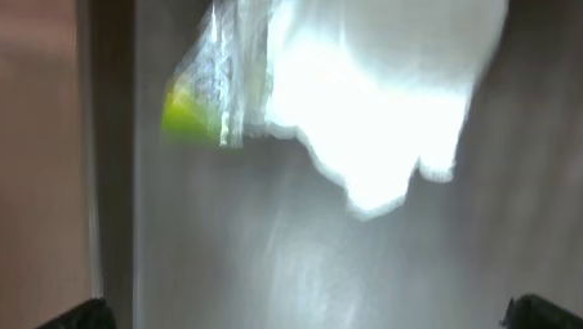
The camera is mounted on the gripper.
Q1. How far is the spot at pixel x=319, y=309 from the spot at pixel x=581, y=213? Measure in centimetres.
A1. 12.2

Q2. Tell me the distance from the viewpoint to the spot at pixel x=119, y=173. Measure in centimetres.
A2. 18.0

Q3. From where this photo was taken, how far away is the spot at pixel x=372, y=288? Measure in centimetres.
A3. 19.0

Q4. Which has more distance from the camera: the spot at pixel x=146, y=142 or the spot at pixel x=370, y=49?
A4. spot at pixel x=146, y=142

Q5. Straight-line distance, the spot at pixel x=119, y=173 to the spot at pixel x=372, y=288? Measure in centimetres.
A5. 12.2

Q6. So how far away from us is the spot at pixel x=319, y=309 in this picture? Measure in centimetres.
A6. 19.5

